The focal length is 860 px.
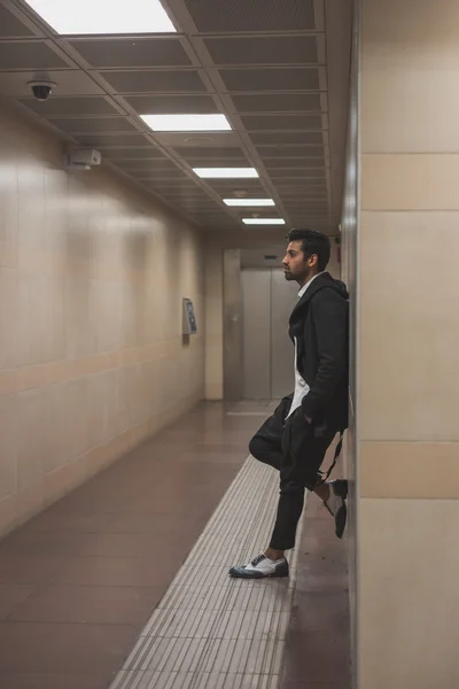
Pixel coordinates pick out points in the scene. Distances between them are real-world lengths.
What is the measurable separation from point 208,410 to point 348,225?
8000 mm

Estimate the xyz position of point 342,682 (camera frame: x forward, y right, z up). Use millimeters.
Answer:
(3215, 425, -1270)

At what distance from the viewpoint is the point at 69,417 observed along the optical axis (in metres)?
6.63

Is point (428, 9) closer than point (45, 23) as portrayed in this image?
Yes

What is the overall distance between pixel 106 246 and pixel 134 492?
7.64 ft

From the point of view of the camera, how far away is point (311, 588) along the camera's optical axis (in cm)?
432

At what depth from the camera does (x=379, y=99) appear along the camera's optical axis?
2.72m

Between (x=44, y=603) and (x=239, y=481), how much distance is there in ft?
10.1

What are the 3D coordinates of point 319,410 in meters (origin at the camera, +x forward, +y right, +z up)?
(3.83, 0.40, -0.30)

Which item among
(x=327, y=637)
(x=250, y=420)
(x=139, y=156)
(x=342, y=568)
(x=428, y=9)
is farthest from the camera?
(x=250, y=420)

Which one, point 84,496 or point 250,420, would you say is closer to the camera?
point 84,496

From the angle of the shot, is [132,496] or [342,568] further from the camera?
[132,496]

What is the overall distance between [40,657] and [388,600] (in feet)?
4.97

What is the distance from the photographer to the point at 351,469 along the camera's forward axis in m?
3.49

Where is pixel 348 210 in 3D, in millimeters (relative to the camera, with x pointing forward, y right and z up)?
(4598, 638, 719)

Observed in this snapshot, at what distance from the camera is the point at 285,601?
13.5 ft

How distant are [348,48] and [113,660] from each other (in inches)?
122

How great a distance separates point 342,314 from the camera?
12.4 ft

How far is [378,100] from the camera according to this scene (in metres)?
2.72

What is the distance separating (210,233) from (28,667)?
35.9 ft

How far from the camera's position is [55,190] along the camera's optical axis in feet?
20.6

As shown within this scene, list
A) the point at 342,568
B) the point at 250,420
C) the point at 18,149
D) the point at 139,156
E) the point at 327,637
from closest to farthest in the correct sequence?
the point at 327,637
the point at 342,568
the point at 18,149
the point at 139,156
the point at 250,420

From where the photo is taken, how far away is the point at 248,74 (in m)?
4.76
